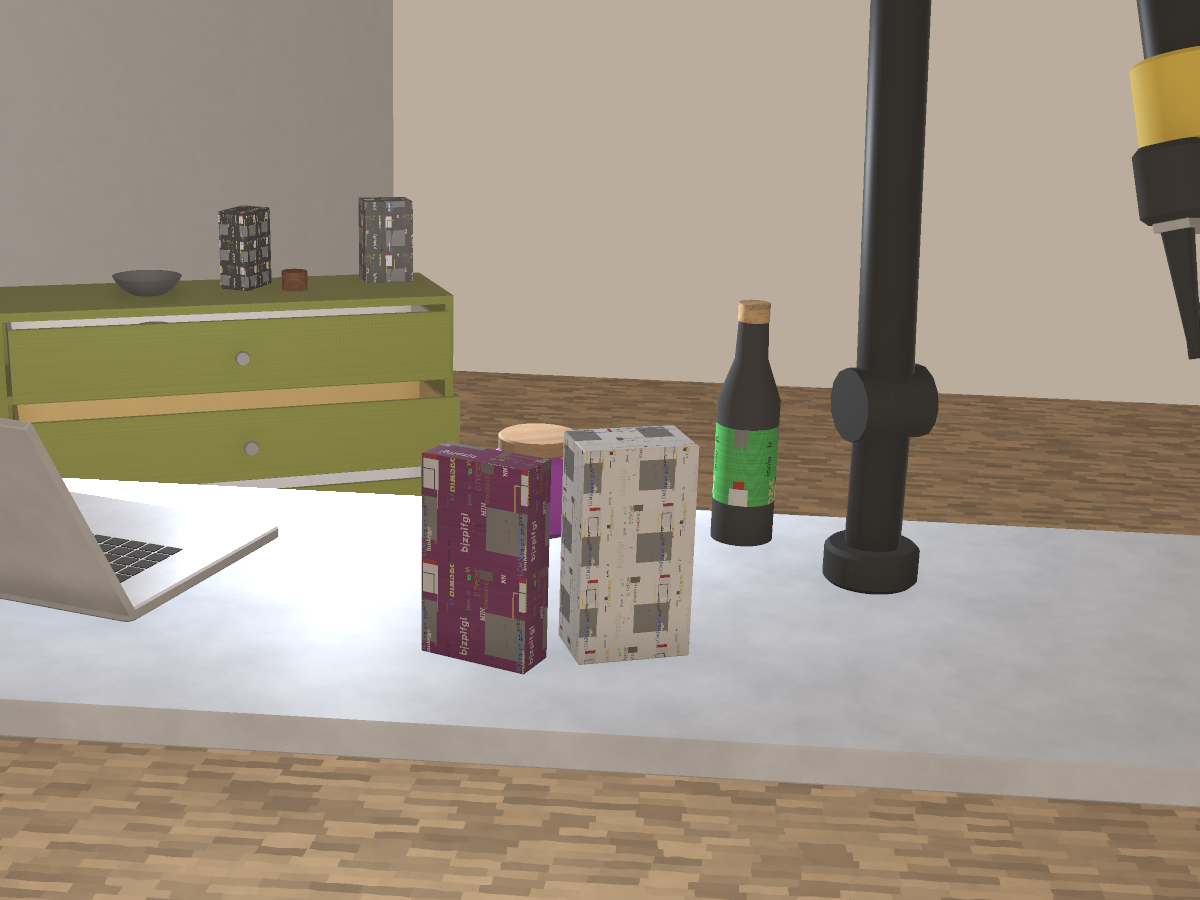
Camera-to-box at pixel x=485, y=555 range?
Roughly 124 centimetres.
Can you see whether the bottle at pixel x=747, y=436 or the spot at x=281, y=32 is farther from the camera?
The more distant is the spot at x=281, y=32.
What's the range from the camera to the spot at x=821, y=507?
Maybe 456 centimetres.
